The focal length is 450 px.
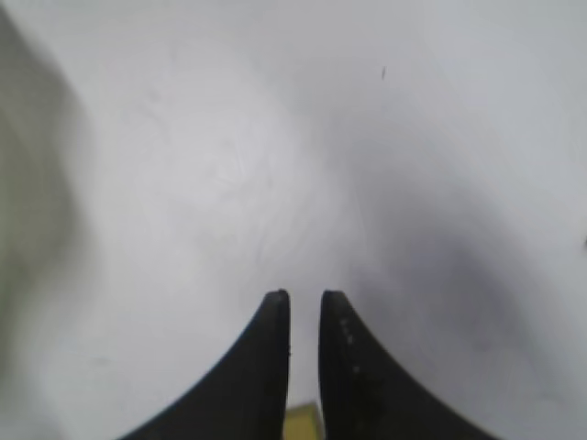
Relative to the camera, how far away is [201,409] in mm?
68

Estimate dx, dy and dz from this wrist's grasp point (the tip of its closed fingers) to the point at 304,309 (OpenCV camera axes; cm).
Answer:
(0.2, 1.0, 7.5)

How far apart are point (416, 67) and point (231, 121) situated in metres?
0.08

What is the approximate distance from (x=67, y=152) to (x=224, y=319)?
102mm

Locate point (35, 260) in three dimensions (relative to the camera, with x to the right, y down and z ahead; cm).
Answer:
(-11.6, 2.6, 20.5)

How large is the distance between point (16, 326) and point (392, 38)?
209 millimetres

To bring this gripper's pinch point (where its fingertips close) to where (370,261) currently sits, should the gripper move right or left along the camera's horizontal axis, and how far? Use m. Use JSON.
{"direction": "right", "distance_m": 0.030}

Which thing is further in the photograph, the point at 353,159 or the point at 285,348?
the point at 353,159

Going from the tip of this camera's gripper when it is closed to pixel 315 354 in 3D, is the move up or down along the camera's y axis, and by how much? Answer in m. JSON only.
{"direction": "down", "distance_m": 0.030}

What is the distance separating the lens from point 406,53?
188 mm

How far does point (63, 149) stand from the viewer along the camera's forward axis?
202 mm

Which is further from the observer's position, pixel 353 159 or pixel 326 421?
pixel 353 159

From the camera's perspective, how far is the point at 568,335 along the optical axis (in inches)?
7.33

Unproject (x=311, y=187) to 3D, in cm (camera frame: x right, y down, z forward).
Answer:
(0.8, -0.7, 19.3)

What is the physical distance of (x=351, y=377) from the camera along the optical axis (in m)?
0.08

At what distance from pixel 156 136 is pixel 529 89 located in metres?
0.16

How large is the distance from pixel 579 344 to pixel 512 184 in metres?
0.07

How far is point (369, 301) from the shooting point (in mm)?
193

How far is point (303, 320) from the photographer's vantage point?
0.641ft

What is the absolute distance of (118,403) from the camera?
0.665 ft

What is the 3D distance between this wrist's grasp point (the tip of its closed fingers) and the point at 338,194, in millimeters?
84

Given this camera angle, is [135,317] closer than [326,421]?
No

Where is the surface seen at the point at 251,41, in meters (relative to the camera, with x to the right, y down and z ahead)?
(-0.018, -0.069, 0.193)

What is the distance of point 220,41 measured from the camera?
0.19 metres

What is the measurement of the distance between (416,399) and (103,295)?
0.552 feet
